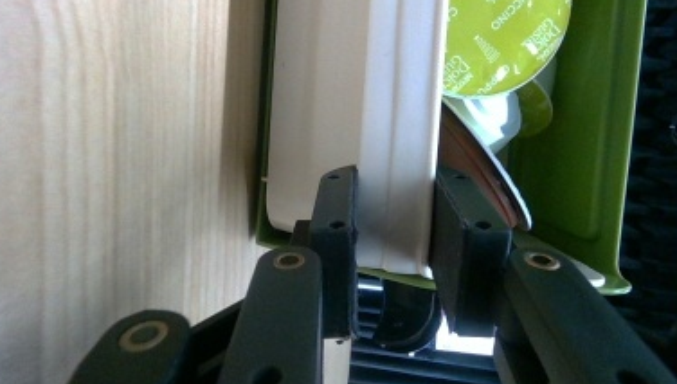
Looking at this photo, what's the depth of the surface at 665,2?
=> About 2026 millimetres
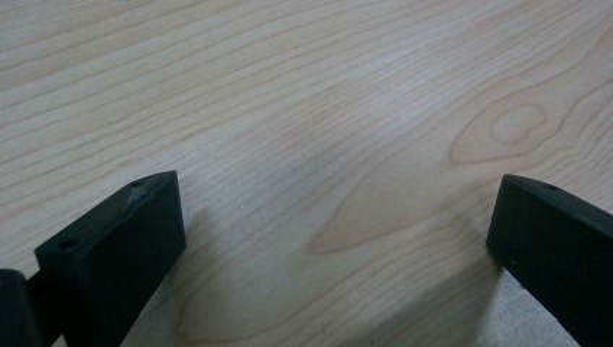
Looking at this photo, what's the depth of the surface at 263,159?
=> About 107 millimetres
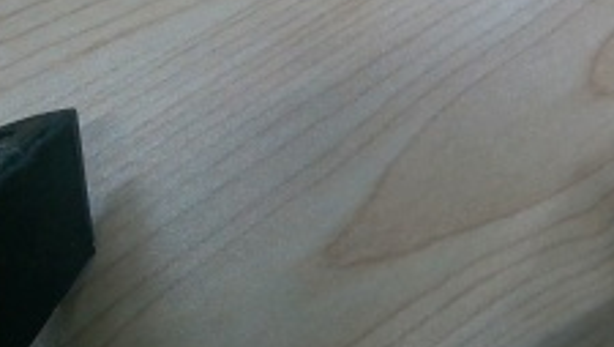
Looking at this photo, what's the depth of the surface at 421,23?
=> About 110 millimetres
